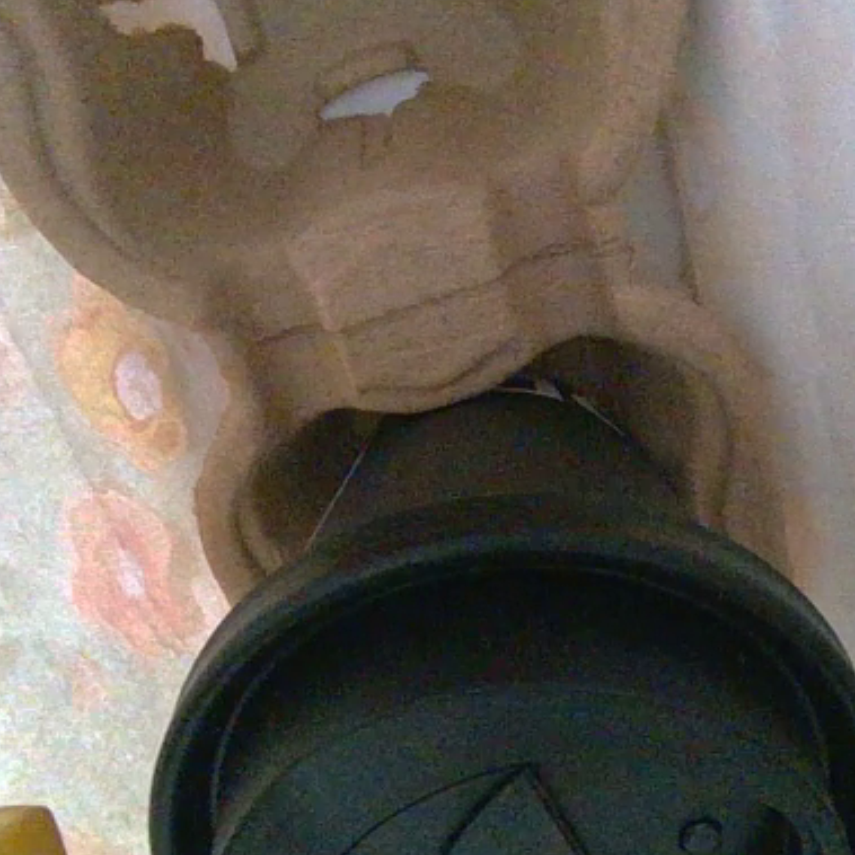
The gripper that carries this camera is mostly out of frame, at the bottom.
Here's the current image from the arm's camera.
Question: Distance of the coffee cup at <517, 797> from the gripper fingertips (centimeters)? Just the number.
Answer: 1.1

